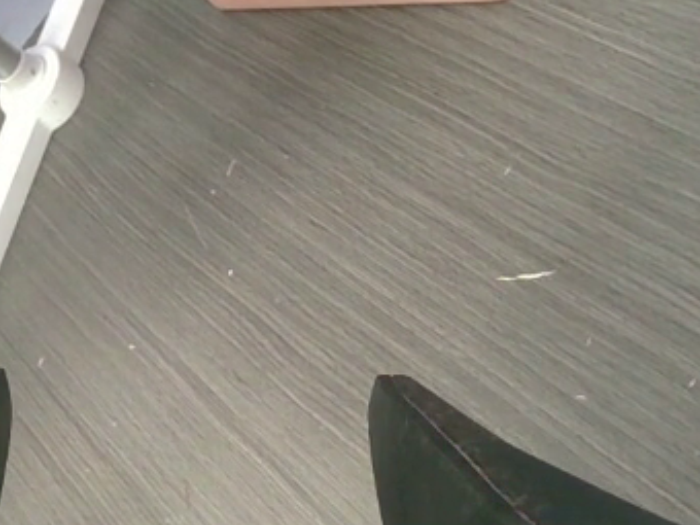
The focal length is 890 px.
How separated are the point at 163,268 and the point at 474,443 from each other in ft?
1.393

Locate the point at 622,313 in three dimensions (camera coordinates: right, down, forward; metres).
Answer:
(0.114, 0.022, 0.404)

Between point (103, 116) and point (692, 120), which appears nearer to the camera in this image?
point (692, 120)

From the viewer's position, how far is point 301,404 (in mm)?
448

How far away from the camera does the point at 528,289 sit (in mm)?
425

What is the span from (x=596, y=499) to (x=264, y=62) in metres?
0.478

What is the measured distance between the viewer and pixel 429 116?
48.1 centimetres

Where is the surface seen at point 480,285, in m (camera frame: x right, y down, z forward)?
(0.059, 0.011, 0.435)

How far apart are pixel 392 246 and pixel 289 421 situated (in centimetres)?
10.2

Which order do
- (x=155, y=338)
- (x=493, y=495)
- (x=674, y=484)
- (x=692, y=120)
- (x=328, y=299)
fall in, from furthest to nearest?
(x=155, y=338) > (x=328, y=299) > (x=692, y=120) > (x=674, y=484) > (x=493, y=495)

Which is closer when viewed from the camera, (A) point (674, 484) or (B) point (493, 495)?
(B) point (493, 495)

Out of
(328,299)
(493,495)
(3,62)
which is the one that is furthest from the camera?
(3,62)

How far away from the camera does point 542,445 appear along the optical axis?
396 millimetres

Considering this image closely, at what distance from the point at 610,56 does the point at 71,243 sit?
33.0 centimetres

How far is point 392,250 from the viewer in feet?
1.512

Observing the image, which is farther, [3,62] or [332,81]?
[3,62]

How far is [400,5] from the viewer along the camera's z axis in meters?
0.516

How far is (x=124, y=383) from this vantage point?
1.633 feet

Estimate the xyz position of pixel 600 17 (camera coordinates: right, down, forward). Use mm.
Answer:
(119, -119, 462)

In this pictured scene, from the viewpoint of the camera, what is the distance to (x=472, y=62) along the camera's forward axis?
1.583 feet

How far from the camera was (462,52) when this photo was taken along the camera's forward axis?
48.7cm

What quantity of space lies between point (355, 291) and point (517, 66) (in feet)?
0.458

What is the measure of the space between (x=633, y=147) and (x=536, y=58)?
0.234 feet
